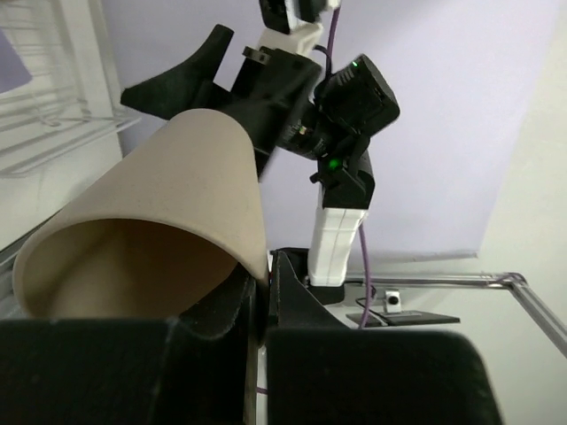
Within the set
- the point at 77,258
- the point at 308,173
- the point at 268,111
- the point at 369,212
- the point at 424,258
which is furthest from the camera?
the point at 424,258

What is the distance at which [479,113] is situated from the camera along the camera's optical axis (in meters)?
0.742

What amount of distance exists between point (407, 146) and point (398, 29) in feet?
0.792

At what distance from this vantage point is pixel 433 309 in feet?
3.545

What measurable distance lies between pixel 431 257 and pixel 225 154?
0.906 metres

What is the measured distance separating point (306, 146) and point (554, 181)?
2.677ft

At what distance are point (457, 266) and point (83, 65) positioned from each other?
99.6 cm

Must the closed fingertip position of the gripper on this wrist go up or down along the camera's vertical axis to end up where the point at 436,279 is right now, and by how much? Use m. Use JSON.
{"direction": "down", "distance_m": 0.145}

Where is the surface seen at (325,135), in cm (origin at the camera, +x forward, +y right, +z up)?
(37.2, 4.6, 8.5)

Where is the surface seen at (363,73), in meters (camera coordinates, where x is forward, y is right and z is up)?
(0.325, 0.077, 0.134)

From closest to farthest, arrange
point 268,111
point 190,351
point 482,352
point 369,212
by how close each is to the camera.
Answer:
1. point 190,351
2. point 268,111
3. point 369,212
4. point 482,352

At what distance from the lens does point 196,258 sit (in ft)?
0.586

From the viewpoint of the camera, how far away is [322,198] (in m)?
0.430

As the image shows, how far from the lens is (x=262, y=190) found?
0.832 m

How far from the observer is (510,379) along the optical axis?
123.1 cm

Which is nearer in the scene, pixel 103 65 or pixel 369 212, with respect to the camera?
pixel 103 65

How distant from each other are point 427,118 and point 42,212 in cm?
73.8

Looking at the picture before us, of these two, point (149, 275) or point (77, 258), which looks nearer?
point (77, 258)

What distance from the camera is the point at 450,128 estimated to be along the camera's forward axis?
0.758m

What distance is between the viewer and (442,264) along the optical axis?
95.3 cm

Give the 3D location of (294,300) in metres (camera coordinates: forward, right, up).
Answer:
(0.089, 0.003, -0.022)

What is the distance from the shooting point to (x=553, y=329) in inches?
28.10

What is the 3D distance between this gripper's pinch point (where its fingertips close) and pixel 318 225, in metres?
0.328

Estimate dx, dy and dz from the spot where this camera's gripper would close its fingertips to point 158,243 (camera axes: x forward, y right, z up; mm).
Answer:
(28, -58, 3)

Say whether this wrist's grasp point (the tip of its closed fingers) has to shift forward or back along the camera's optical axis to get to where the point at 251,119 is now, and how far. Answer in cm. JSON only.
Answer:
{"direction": "forward", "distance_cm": 10.7}

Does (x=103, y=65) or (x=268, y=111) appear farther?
(x=103, y=65)

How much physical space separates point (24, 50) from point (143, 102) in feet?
1.048
